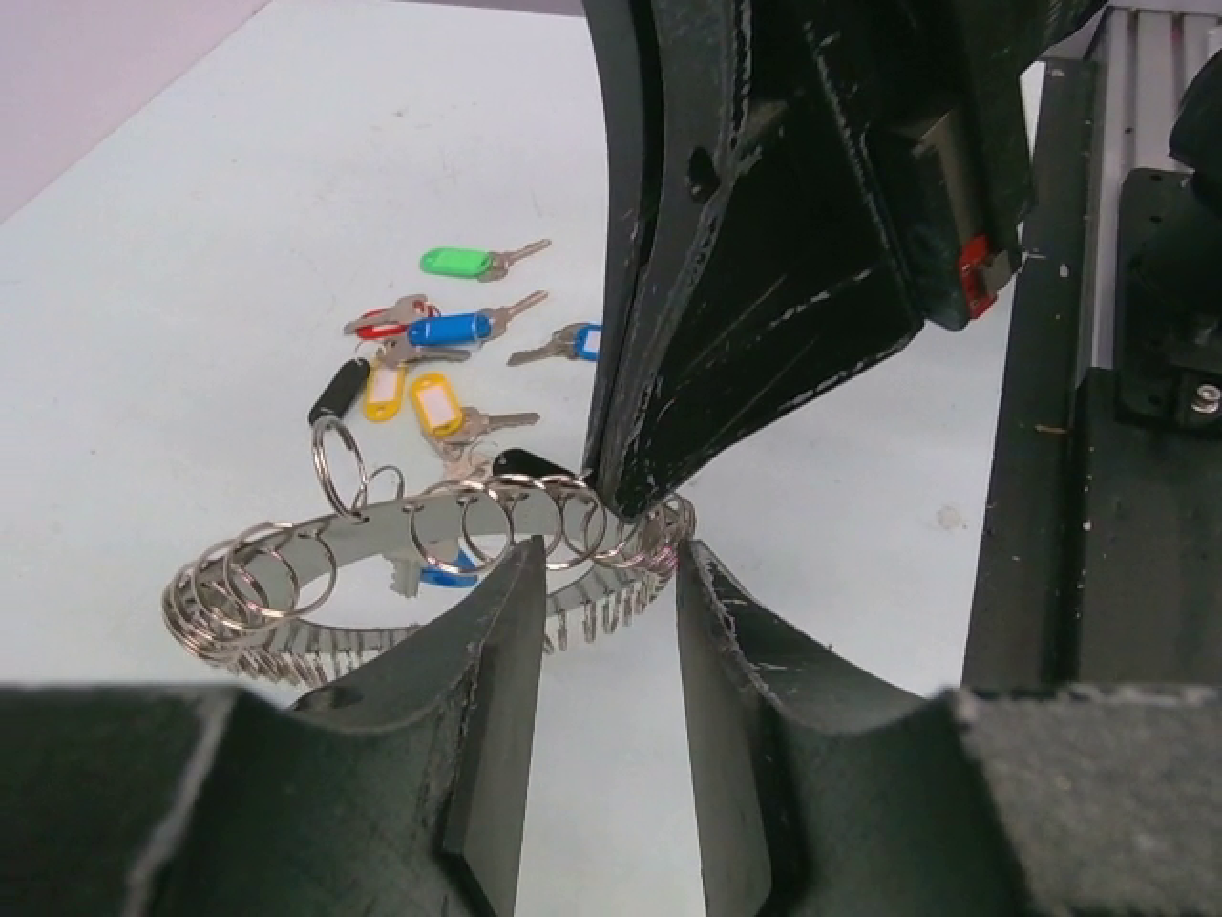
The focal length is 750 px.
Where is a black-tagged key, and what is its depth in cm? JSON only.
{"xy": [340, 392], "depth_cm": 41.8}
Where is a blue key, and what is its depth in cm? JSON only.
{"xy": [472, 325], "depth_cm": 42.7}
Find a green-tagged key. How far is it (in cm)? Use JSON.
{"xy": [451, 262], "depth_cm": 47.4}
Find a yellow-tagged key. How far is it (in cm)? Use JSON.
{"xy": [434, 402], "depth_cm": 41.1}
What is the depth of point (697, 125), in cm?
12.3
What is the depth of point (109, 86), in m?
0.600
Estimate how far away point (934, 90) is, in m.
0.125
